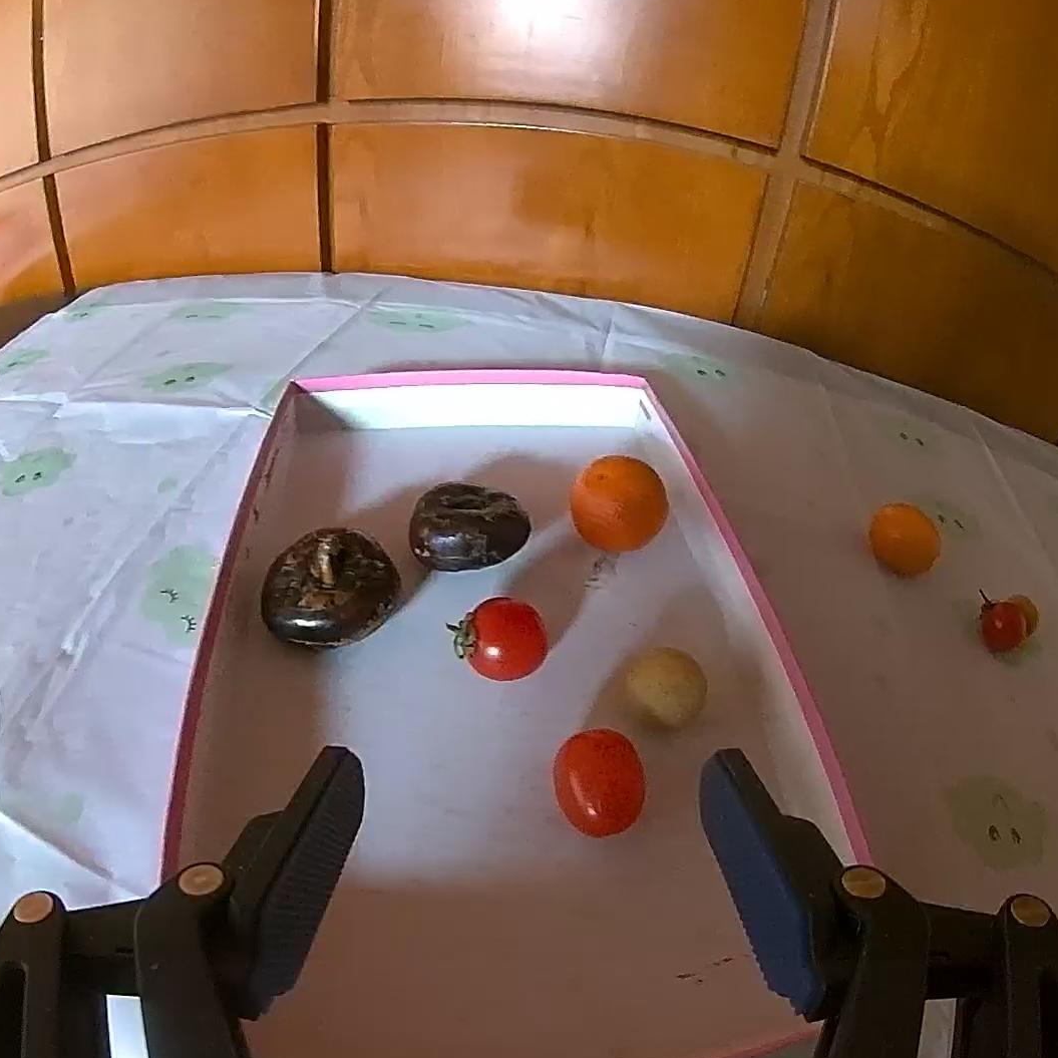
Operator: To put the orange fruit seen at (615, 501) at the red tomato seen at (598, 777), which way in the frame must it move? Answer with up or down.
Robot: down
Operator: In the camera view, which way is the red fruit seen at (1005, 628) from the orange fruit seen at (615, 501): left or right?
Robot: right
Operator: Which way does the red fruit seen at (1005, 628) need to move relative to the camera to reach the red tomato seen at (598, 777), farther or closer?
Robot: closer
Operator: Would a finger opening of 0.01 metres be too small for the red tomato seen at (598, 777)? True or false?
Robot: true
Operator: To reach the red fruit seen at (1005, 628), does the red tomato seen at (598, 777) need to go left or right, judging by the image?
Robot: right
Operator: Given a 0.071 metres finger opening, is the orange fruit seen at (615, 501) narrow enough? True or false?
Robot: true
